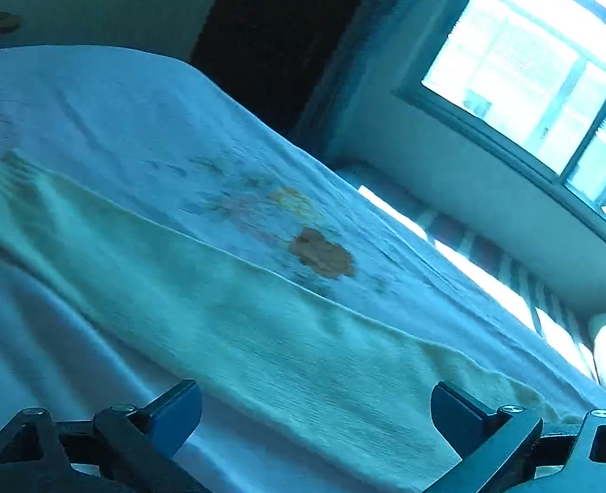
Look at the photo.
Input: Answer this for the image: the spot at pixel (578, 87) closer to the camera than the spot at pixel (296, 460)?
Output: No
Input: Say the depth of the spot at pixel (317, 276). Reply in plain English.
Output: About 0.28 metres.
Input: how far is it the spot at pixel (399, 18) to the spot at pixel (552, 150)
Reply in plain English.
Output: That's roughly 0.91 metres.
Input: Find the depth of the spot at pixel (399, 18). Reply in plain English.
Output: 1.58 metres, roughly.
Input: Depth to the spot at pixel (111, 398), please. Reply in plain English.
Output: Close to 0.14 metres.
Input: i need the depth for the spot at pixel (552, 150)
Reply in plain English.
Output: Looks like 1.60 metres.
